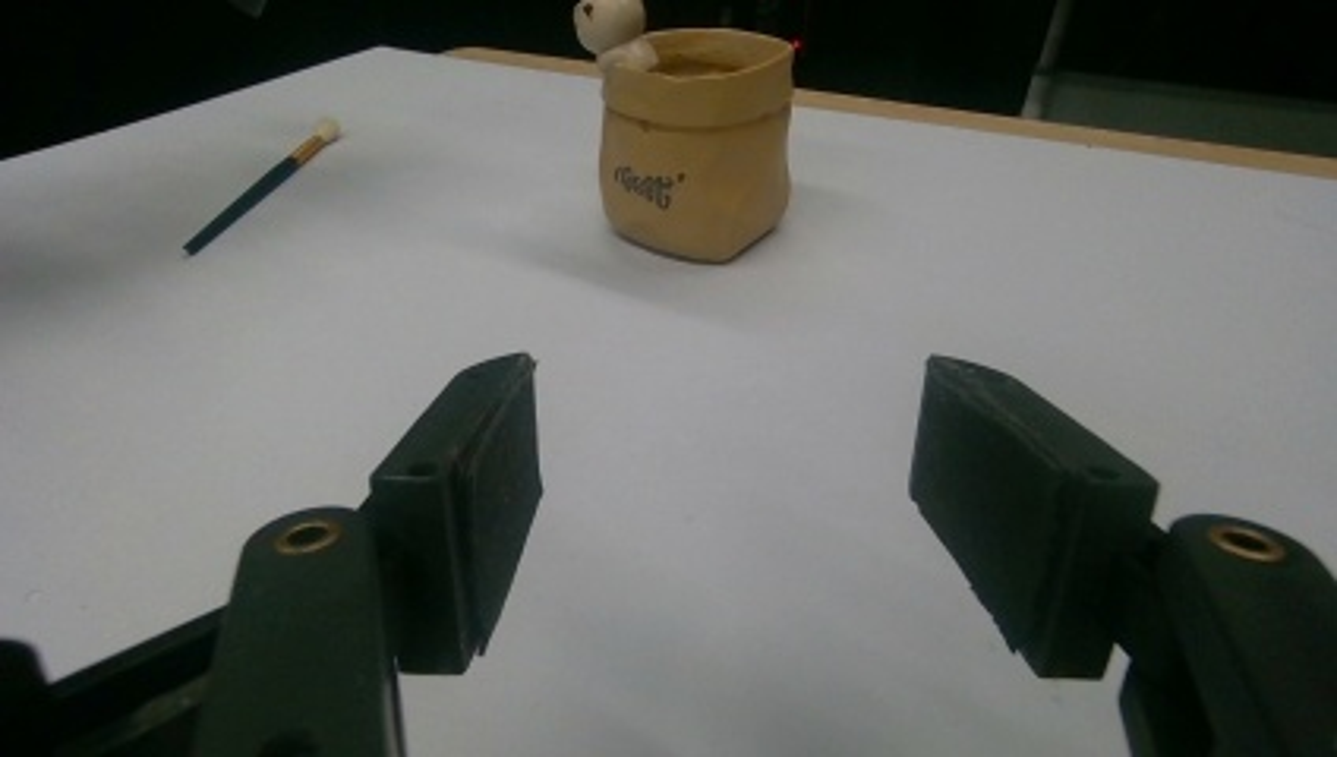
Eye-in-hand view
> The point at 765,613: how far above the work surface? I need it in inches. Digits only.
0.0
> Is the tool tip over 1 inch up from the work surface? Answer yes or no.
Yes.
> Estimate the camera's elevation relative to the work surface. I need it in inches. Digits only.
5.8
